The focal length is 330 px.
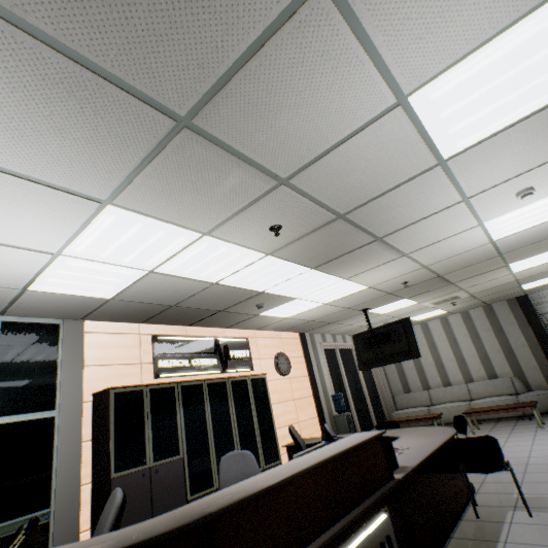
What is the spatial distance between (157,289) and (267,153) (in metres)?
2.72

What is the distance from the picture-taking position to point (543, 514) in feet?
12.9

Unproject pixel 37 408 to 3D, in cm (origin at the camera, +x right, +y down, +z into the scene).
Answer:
(-306, 173, 410)

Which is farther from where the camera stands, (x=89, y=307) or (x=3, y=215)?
(x=89, y=307)

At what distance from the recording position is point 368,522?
2755 millimetres

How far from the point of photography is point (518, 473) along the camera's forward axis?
543cm

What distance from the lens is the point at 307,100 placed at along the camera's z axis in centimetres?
201

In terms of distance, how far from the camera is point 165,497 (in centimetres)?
440

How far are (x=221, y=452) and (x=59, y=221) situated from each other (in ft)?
14.5

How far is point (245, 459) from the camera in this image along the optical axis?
392 centimetres

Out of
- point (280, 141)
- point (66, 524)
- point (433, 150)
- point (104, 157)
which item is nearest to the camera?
point (104, 157)

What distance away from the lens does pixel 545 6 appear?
180cm

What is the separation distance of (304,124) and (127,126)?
3.67ft

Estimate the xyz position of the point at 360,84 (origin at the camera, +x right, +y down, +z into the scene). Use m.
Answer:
(0.51, -1.14, 1.99)

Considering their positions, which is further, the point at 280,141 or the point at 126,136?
the point at 280,141

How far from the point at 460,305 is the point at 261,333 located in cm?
628

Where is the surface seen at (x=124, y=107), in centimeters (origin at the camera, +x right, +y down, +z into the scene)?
(-84, -93, 176)

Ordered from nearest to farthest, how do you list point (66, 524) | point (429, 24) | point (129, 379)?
point (429, 24) → point (66, 524) → point (129, 379)

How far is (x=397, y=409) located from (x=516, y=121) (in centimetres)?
1142

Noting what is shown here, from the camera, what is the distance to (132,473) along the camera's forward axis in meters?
4.18

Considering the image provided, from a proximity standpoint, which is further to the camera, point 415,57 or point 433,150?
point 433,150

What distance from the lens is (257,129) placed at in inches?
83.8

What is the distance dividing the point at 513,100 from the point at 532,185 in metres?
1.75
